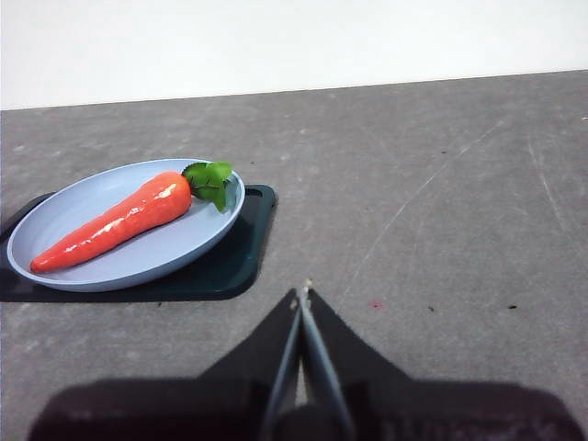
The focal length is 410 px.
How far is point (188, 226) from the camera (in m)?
0.37
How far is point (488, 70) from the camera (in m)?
0.68
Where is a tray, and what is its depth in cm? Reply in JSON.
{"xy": [227, 270], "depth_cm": 32.1}
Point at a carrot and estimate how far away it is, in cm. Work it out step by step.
Position in the image: (162, 199)
Edge pixels: (59, 240), (225, 179)
Span in pixels = √((225 − 59)² + (240 − 179)²) = 177 px
Real span ≈ 14.1 cm
Distance from the camera = focal length × real span / span in pixels = 410 × 14.1 / 177 = 32.7 cm
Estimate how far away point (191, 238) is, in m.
0.36
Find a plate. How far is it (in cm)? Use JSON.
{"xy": [168, 247], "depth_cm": 34.7}
